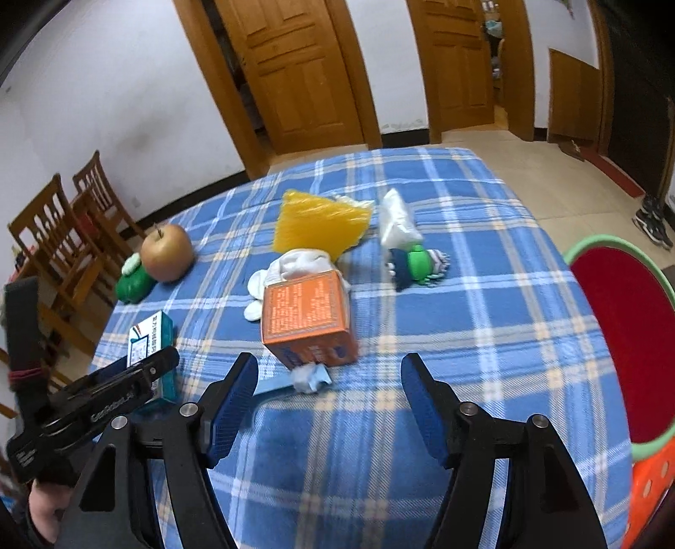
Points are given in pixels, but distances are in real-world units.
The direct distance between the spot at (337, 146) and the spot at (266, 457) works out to 209.9 centimeters.
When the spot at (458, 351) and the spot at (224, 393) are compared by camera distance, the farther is the spot at (458, 351).
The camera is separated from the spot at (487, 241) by 20.0 centimeters.
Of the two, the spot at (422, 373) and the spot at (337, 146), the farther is the spot at (337, 146).
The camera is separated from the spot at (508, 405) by 11.8 centimeters.
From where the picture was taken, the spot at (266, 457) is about 13.5 centimeters away.
